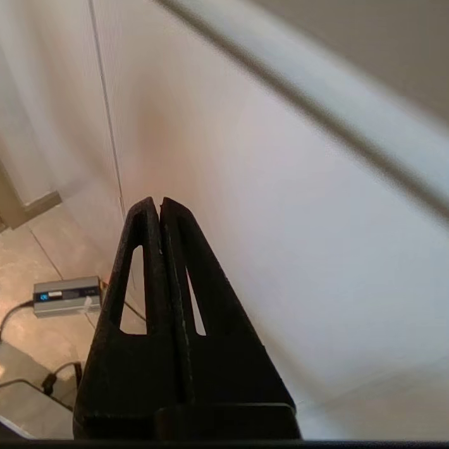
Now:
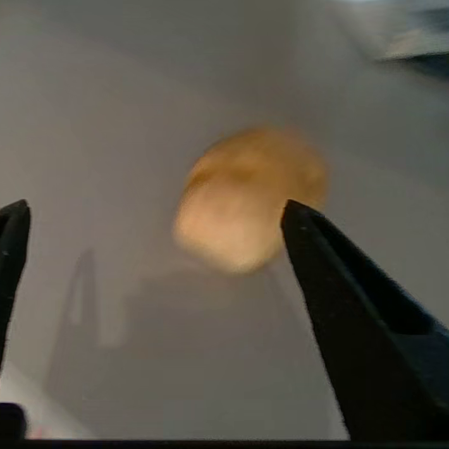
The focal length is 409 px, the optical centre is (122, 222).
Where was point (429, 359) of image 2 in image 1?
on the gripper
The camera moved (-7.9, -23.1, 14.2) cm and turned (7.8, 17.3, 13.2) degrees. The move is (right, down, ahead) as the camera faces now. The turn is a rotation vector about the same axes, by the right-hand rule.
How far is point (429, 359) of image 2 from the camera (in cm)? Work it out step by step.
Same point in image 1: it moves with the camera, so can't triangulate
Depth by eye ≈ 7.2 cm
